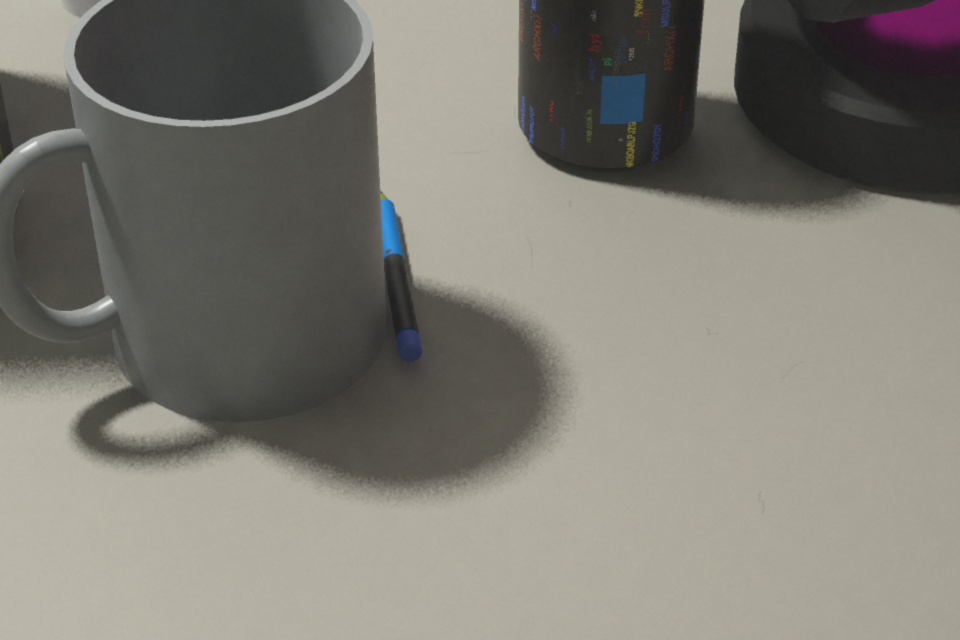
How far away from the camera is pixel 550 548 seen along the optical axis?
21.26 inches

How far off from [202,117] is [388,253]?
7.9cm

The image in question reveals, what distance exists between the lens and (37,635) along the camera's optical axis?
1.691ft

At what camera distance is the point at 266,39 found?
59.3 centimetres

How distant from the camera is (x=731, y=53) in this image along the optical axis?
0.750 metres

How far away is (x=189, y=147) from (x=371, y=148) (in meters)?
0.065

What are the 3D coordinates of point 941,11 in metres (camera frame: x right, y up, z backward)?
(0.164, 0.110, -0.654)

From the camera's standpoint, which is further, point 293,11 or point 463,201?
point 463,201

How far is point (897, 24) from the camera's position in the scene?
662 mm

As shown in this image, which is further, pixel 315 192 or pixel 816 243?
pixel 816 243

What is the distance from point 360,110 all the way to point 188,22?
0.266 feet

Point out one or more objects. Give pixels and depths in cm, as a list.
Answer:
- pen (399, 286): 62.2 cm

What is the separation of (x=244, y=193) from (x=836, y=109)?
0.792 feet

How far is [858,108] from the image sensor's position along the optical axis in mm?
659

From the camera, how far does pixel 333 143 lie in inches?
21.00

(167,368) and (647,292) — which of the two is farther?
(647,292)

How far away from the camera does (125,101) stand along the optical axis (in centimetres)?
58.6

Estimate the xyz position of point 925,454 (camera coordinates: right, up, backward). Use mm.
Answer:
(138, -42, -570)
